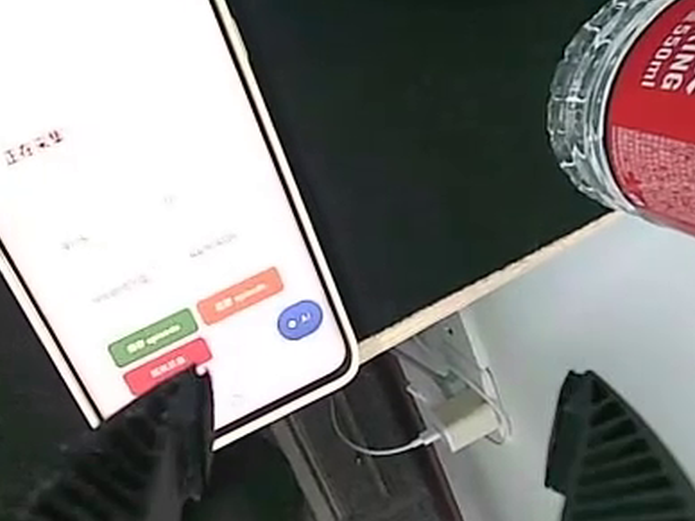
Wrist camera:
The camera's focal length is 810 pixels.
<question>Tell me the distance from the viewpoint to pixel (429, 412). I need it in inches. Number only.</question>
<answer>32.5</answer>
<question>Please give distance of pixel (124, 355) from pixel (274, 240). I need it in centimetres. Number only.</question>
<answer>5.1</answer>
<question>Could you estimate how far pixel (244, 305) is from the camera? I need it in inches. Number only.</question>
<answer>8.7</answer>
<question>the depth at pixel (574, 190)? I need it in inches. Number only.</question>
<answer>10.4</answer>
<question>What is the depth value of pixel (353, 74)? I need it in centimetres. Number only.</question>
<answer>22.3</answer>
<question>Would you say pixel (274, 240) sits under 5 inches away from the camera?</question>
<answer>nope</answer>
